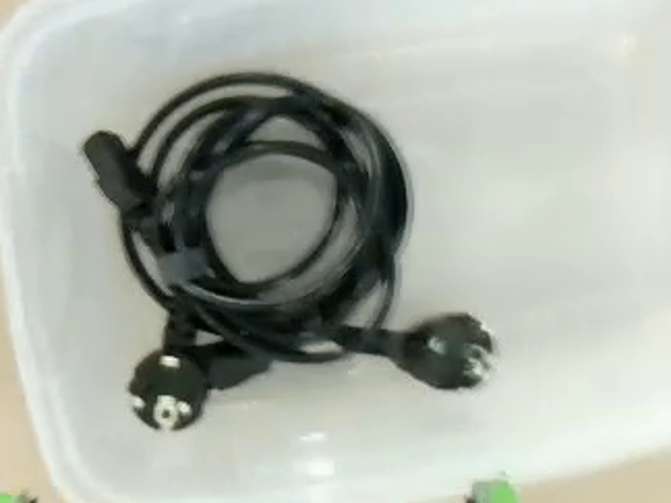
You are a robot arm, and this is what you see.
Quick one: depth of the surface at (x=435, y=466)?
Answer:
0.277 meters
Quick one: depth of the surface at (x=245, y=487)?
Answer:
0.276 meters
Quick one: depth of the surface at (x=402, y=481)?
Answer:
0.272 meters
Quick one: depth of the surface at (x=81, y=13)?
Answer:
0.265 meters
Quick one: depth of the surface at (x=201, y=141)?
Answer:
0.317 meters
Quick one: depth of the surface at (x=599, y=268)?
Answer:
0.378 meters
